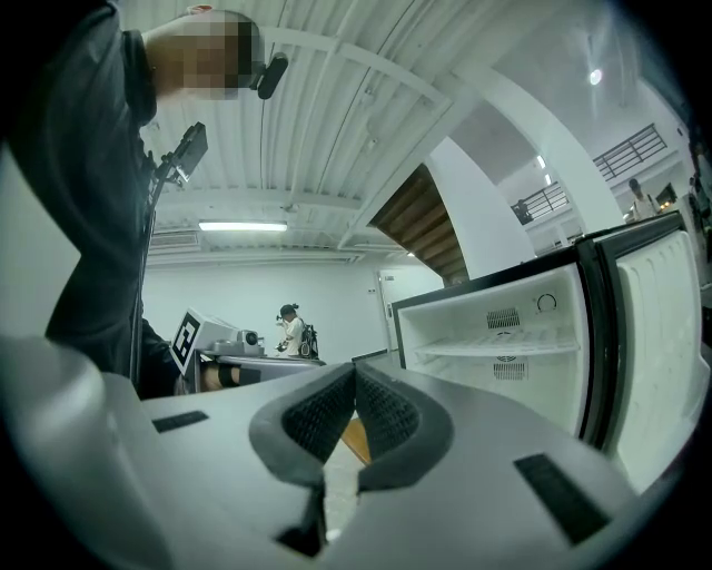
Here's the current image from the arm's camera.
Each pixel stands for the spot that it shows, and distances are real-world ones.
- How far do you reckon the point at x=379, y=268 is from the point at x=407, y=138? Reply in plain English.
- That's roughly 3.09 meters.
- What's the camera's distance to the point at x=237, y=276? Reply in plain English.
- That's 2.90 meters.
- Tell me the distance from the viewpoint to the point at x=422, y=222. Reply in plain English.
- Its depth is about 2.45 meters.
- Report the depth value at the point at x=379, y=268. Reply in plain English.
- Approximately 4.25 meters.
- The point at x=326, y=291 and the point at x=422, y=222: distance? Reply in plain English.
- The distance is about 2.28 meters.
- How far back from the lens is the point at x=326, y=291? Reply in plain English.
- That's 3.56 meters.
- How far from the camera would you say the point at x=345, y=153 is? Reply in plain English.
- I'd estimate 1.60 meters.
